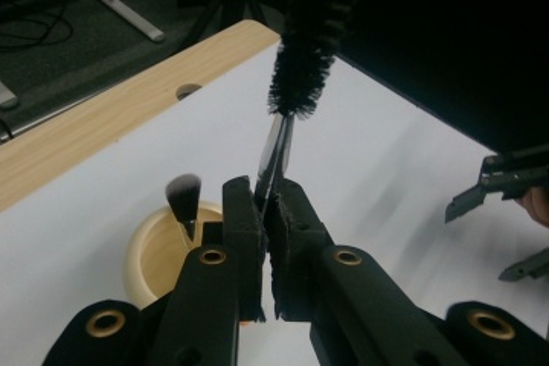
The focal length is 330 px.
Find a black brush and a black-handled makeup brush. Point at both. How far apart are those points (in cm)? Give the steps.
Black brush: at (183, 186), depth ≈ 23.4 cm
Black-handled makeup brush: at (316, 19), depth ≈ 7.5 cm
Gap in the image plane ≈ 6.6 cm
Depth gap = 23.4 − 7.5 = 15.9 cm
Distance = √(gap in the image plane² + depth gap²) = √(6.6² + 15.9²) = 17.2 cm
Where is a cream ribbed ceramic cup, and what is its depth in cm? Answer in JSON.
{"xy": [157, 250], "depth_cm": 27.5}
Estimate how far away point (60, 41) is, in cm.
147.7
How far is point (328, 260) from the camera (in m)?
0.072
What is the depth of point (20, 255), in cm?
31.1
